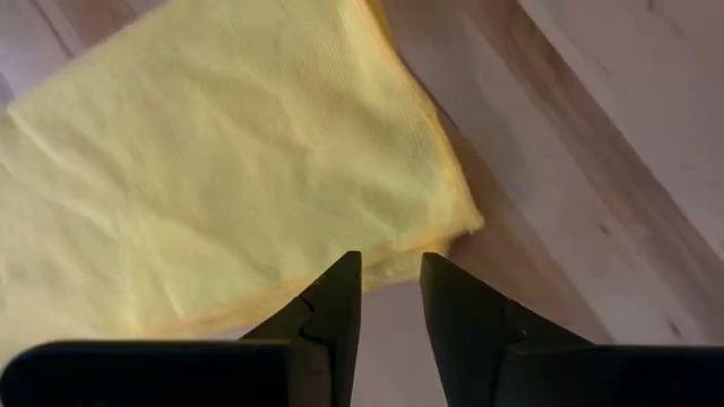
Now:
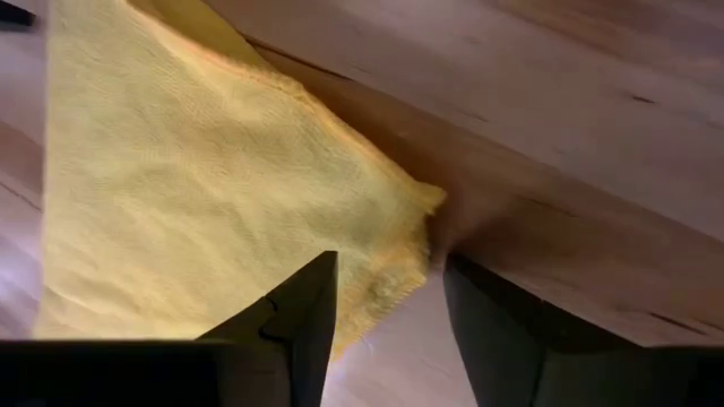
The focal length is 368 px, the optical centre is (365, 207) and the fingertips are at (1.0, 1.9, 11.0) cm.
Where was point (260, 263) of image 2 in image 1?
[298, 204]
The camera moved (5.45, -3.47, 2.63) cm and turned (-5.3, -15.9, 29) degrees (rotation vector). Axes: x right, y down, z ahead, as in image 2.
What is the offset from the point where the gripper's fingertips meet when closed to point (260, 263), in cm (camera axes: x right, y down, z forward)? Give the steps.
Match in image 1: (298, 204)
Lens distortion: small
Without the rotation = (298, 204) rotated by (5.3, 15.9, -29) degrees = (395, 179)
Parallax in x = 395 - 260 = 135 px
Pixels from centre = 395 - 365 = 30 px
Depth = (focal length * move right - pixels from centre * move ahead) / parallax = (368 * 5.45 - 30 * 2.63) / 135 = (2005.6 - 78.9) / 135 = 1926.7 / 135 = 14.3 cm
Right of the camera = (x - centre x) * depth / focal length = (260 - 365) * 14.3 / 368 = -4.1 cm
Down from the camera = (y - centre y) * depth / focal length = (263 - 207) * 14.3 / 368 = 2.2 cm
Offset = (right, down, depth) - fingertips = (-4.1, 2.2, 14.3) - (1.0, 1.9, 11.0) = (-5.1, 0.3, 3.3) cm
Between the fingers? no
